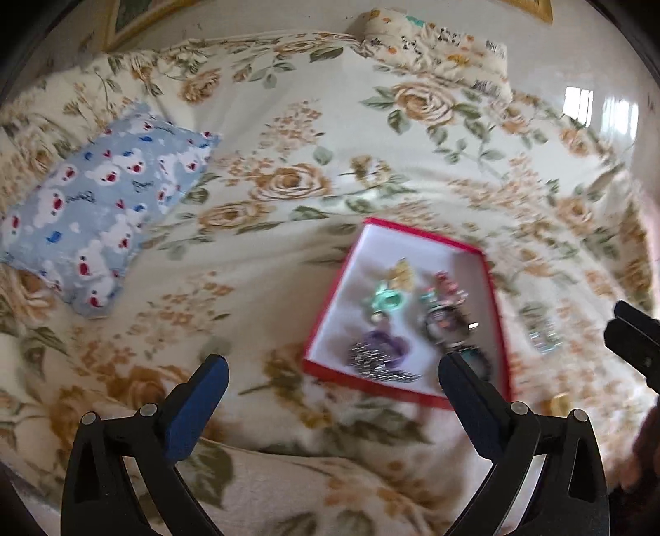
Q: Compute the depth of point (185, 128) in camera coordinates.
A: 52.6 cm
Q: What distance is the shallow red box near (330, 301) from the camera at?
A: 28.4 cm
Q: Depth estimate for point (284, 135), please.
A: 52.4 cm
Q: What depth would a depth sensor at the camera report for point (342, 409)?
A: 21.6 cm
